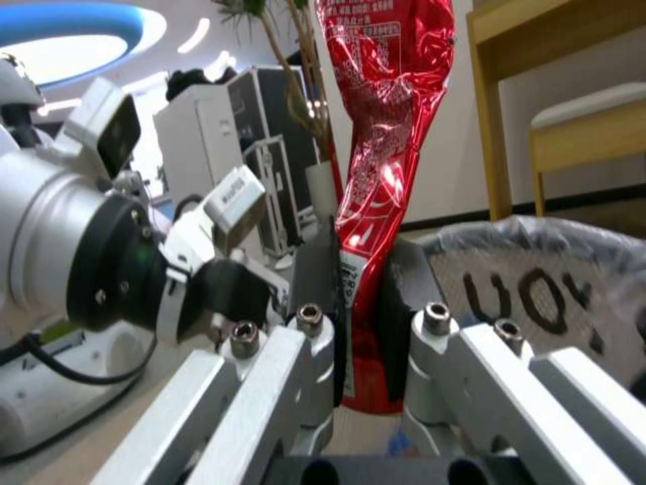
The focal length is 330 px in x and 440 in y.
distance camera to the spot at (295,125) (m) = 3.048
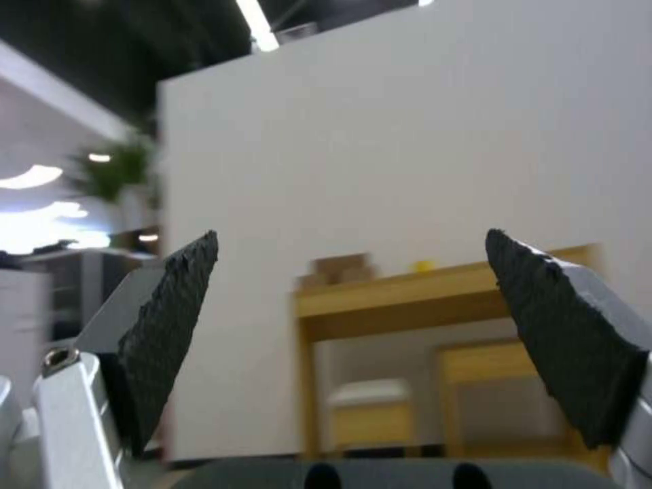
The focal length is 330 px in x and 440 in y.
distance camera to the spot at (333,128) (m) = 2.177
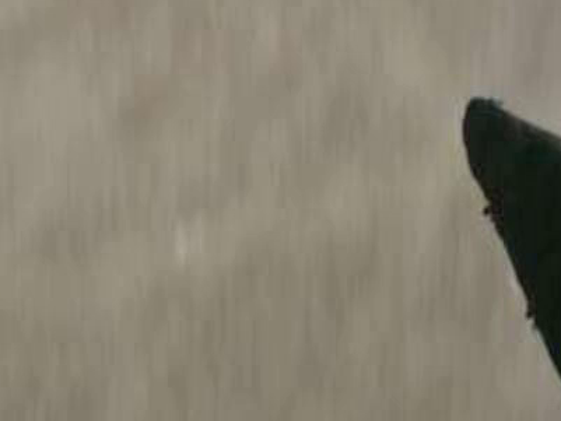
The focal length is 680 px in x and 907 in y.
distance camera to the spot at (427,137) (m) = 0.519
